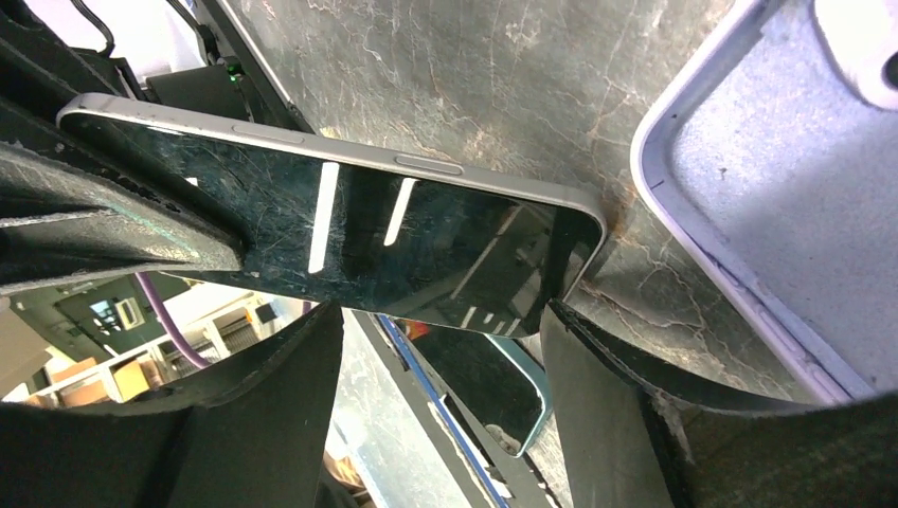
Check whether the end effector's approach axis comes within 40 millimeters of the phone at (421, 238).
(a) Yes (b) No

(a)

